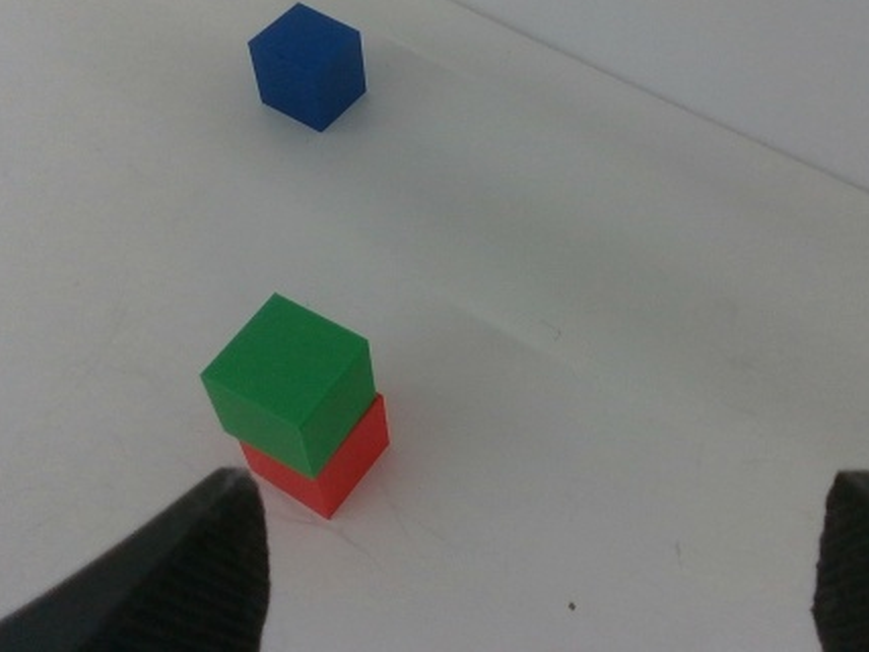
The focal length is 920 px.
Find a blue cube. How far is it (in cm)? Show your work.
Location: (307, 68)
Opposite edges: (254, 38), (361, 92)
Apparent size = √((361 - 254)² + (92 - 38)²) = 120 px
Physical size ≈ 7.8 cm
Distance from the camera = focal length · physical size / apparent size = 920 · 7.8 / 120 = 59.8 cm
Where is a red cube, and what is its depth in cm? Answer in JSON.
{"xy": [331, 472], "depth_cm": 42.6}
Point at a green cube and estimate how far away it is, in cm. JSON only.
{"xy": [287, 378], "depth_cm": 38.6}
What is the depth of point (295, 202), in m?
0.57
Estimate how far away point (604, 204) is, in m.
0.58
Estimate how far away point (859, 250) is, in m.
0.57
